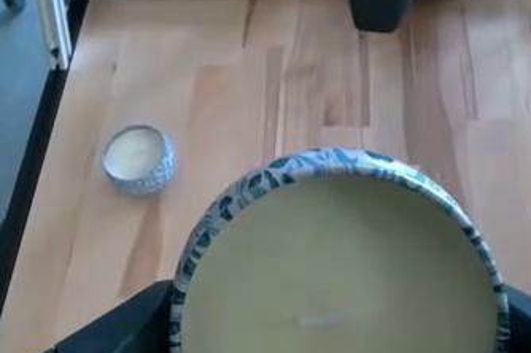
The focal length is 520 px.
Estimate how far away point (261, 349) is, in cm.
9.5
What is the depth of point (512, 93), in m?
0.491
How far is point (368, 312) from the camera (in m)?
0.094
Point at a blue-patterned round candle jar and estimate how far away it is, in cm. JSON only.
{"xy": [341, 307], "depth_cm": 9.4}
